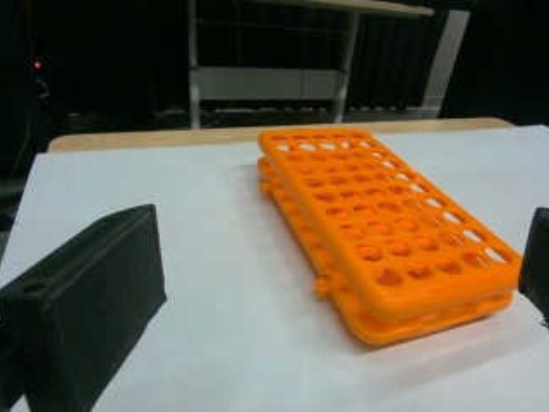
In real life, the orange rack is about 22 centimetres long.
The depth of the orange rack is 24 centimetres.
